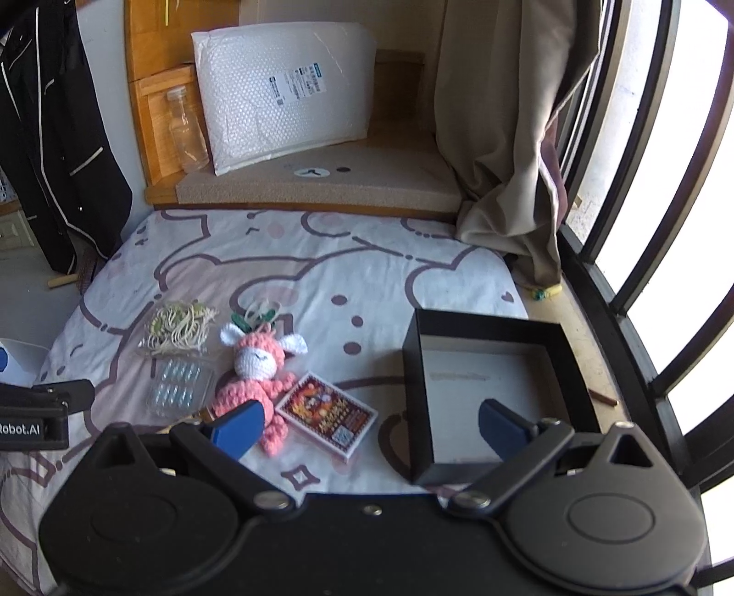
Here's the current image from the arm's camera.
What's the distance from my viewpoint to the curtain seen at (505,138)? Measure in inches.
18.3 inches.
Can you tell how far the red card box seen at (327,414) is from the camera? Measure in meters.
0.334 meters.
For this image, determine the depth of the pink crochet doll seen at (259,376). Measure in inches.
13.0 inches.
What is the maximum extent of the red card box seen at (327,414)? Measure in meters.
0.090 meters.
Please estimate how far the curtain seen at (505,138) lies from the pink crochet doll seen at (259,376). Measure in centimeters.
49.6 centimeters.
